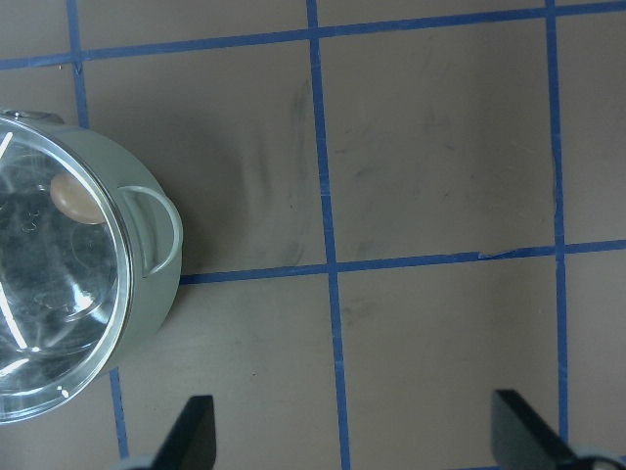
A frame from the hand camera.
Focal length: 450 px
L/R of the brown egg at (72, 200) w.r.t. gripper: left
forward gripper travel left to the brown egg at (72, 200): 252 millimetres
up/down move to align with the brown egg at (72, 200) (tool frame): up by 66 millimetres
